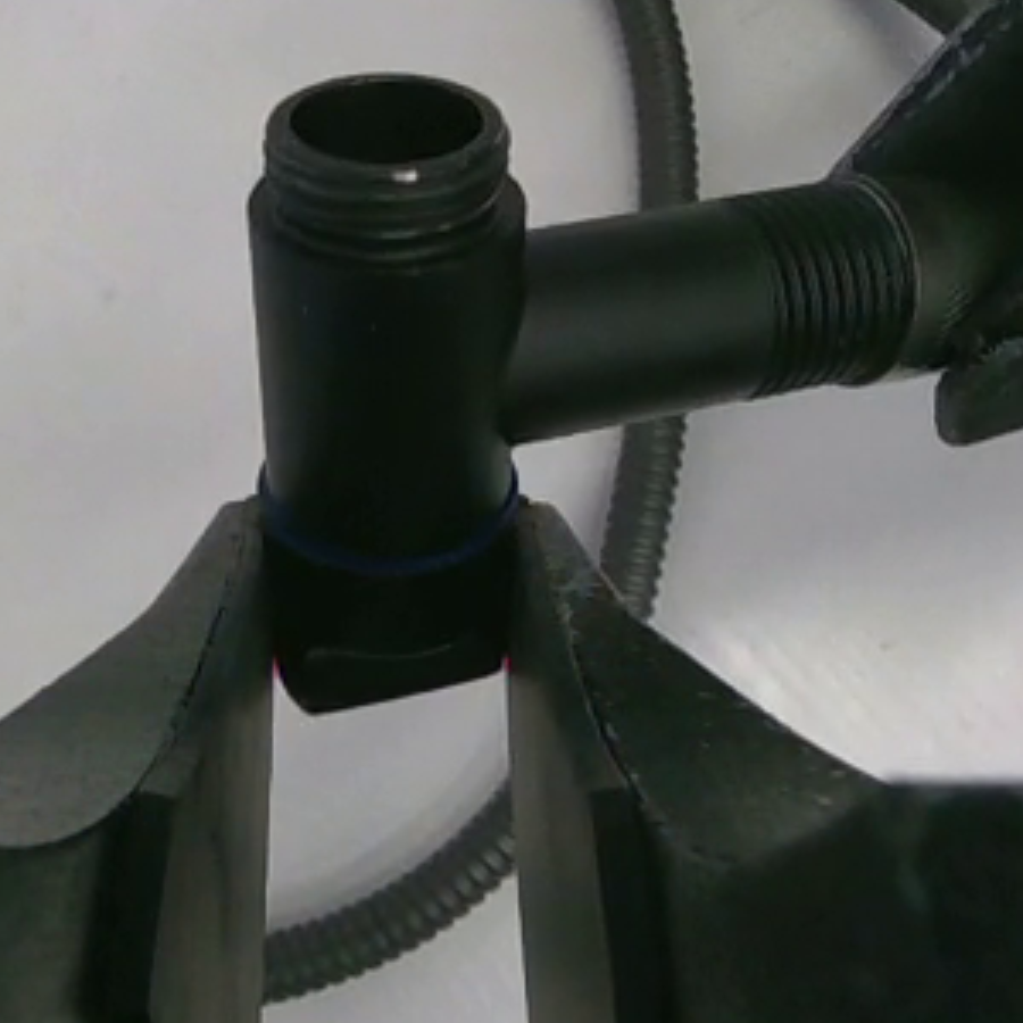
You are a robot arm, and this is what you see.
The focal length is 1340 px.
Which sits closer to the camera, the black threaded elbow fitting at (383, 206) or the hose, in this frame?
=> the black threaded elbow fitting
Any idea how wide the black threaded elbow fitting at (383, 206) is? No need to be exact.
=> about 0.02 m
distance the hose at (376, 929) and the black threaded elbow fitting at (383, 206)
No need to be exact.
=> about 0.20 m
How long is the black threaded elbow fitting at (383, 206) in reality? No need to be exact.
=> about 0.06 m
